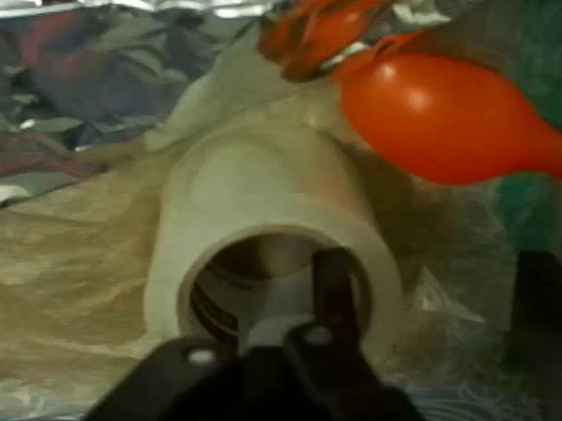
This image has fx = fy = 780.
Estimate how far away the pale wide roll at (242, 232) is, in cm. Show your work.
Real span ≈ 5.2 cm
Edge pixels: (160, 225), (385, 245)
Span in pixels = √((385 - 160)² + (245 - 225)²) = 226 px
Depth = focal length · real span / span in pixels = 780 · 5.2 / 226 = 17.9 cm
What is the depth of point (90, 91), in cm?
16.9
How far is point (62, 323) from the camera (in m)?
0.22
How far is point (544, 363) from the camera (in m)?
0.15
